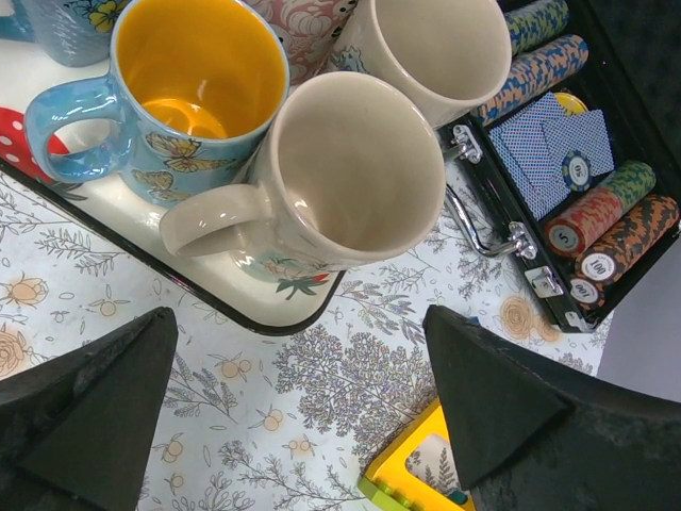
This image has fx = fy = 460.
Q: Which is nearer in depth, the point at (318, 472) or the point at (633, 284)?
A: The nearer one is the point at (318, 472).
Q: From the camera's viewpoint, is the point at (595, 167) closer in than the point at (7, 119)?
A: no
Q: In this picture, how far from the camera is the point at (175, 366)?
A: About 29.4cm from the camera.
